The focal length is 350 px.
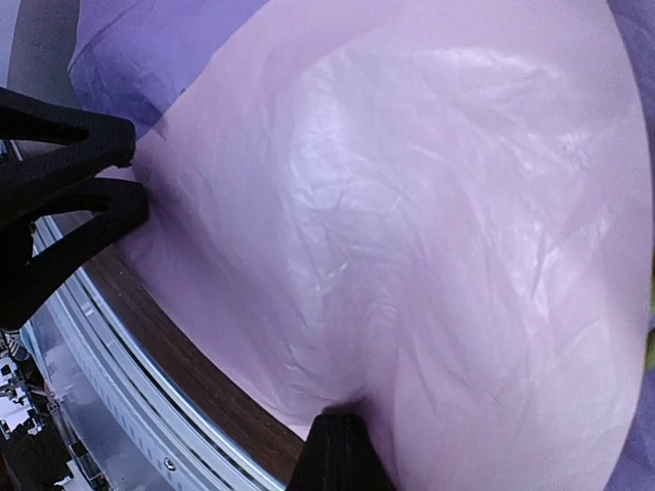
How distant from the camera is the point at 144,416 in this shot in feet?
0.593

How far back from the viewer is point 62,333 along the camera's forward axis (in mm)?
262

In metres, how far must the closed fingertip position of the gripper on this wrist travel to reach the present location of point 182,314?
0.072

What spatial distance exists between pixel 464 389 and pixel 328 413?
42mm

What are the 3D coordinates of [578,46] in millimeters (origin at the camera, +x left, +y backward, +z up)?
(-43, -43, 34)

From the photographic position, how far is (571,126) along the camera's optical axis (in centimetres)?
4.7

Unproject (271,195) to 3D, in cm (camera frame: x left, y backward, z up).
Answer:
(1.5, -8.2, 1.1)

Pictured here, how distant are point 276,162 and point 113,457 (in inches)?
17.42

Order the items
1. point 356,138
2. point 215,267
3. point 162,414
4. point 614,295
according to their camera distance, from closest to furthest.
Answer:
point 614,295
point 356,138
point 215,267
point 162,414

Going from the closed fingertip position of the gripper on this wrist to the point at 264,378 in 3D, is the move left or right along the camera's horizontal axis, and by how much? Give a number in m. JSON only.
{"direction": "left", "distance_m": 0.023}

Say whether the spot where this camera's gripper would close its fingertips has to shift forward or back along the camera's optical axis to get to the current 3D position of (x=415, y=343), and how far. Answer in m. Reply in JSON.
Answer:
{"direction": "back", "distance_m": 0.021}

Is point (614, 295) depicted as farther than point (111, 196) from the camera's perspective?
No

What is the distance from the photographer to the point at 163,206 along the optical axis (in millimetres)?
114

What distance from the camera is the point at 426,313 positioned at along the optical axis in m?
0.068

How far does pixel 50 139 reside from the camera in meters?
0.084

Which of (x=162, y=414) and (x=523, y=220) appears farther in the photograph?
(x=162, y=414)

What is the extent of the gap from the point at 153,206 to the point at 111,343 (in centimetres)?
12.5

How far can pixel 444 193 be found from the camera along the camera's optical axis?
62 mm

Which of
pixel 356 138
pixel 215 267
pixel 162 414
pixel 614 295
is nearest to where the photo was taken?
pixel 614 295

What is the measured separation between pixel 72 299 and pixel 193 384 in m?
0.162

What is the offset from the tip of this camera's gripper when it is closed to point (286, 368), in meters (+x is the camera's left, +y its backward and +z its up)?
(0.015, -0.001, 0.019)

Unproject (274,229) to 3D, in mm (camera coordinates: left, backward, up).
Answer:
(14, -84, 3)

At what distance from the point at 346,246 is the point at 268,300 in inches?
1.18

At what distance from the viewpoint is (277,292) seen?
8.8cm

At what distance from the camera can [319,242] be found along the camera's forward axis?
3.04 inches
